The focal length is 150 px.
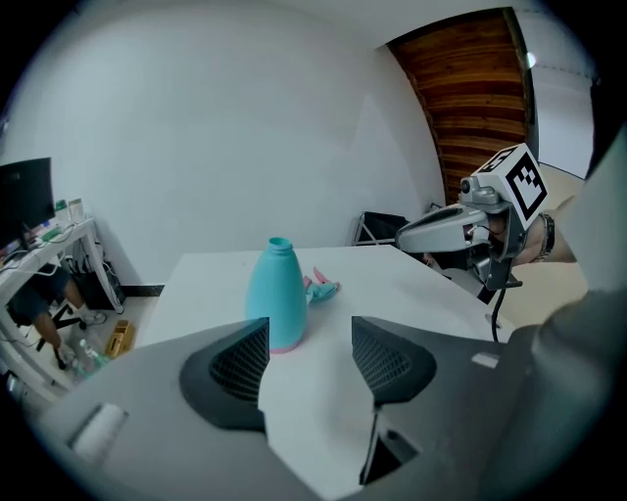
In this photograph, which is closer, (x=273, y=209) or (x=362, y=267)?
(x=362, y=267)

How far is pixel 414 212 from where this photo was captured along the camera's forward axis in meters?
1.78

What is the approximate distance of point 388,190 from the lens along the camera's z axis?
1419 millimetres

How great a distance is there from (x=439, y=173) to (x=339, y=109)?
1941 mm

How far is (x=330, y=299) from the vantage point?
0.916 feet

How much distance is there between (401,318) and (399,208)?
5.623 ft

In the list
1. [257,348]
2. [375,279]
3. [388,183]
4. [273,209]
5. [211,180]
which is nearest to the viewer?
[257,348]

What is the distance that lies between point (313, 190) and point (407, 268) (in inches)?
34.66

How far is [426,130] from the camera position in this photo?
4.281 ft

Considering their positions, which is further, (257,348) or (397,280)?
(397,280)

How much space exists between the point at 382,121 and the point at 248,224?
4.920 feet

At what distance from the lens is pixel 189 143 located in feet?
2.07

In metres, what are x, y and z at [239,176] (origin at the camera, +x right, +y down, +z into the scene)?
(-0.479, -0.454, 0.858)

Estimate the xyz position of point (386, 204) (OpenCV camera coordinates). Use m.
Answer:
(0.805, -0.448, 1.490)

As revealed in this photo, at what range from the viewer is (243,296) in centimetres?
24.7

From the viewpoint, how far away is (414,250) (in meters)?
0.13

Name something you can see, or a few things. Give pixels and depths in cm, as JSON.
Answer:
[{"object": "bottle", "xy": [275, 294], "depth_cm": 13.6}]

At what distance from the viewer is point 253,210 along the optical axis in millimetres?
991
